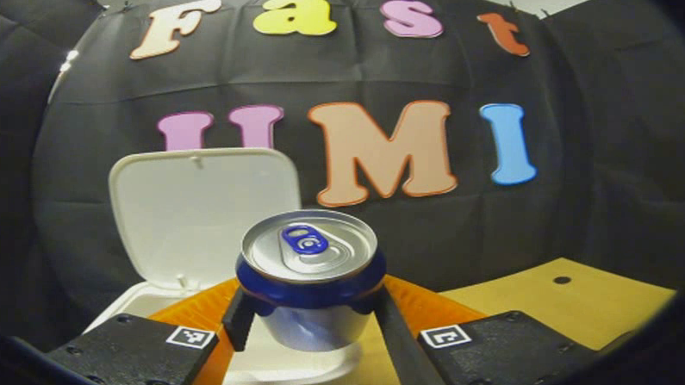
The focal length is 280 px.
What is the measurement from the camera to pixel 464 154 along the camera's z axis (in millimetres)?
628

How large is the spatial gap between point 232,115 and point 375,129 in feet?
1.07

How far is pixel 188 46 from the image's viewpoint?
0.53 meters

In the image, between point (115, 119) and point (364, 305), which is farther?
point (115, 119)

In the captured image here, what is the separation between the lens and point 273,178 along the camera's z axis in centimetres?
24.0

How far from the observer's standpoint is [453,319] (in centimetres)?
9.2

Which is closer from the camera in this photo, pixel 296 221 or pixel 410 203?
pixel 296 221

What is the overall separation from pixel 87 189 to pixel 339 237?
0.79 m

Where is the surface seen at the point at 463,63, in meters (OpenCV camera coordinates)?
(0.339, -0.382, 0.601)

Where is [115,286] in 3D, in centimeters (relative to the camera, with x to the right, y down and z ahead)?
(-65.3, 34.5, 54.3)

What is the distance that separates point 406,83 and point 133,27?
2.793 feet

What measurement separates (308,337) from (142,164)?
21.6cm

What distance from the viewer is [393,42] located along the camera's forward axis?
0.59 m

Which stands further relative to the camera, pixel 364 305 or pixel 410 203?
pixel 410 203

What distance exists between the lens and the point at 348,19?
23.05 inches

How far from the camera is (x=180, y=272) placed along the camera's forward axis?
237mm

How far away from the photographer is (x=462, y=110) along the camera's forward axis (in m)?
0.61
